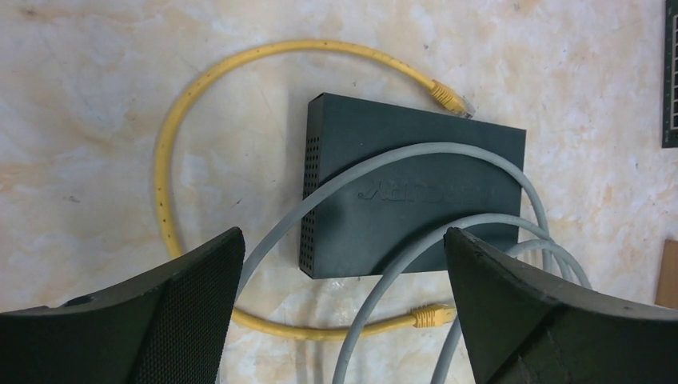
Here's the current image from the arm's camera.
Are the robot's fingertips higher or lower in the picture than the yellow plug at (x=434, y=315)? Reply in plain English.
In the picture, the robot's fingertips appear higher than the yellow plug at (x=434, y=315).
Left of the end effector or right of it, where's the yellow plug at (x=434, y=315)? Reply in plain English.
From the hand's current position, the yellow plug at (x=434, y=315) is to the right.
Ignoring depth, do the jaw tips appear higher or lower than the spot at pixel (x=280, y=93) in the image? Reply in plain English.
The jaw tips are lower in the image.
